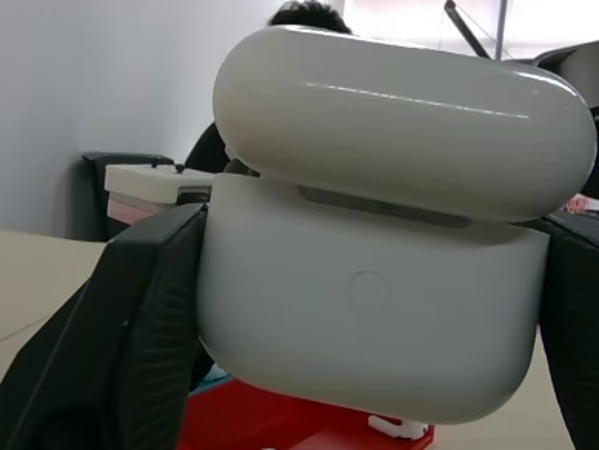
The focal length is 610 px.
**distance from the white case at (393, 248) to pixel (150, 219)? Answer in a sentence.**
Measured point to point, the white case at (393, 248) and pixel (150, 219) are 0.036 m apart.

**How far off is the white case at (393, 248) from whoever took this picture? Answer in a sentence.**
The depth of the white case at (393, 248) is 0.084 m.

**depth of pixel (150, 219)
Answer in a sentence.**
Pixel (150, 219) lies at roughly 0.090 m from the camera.

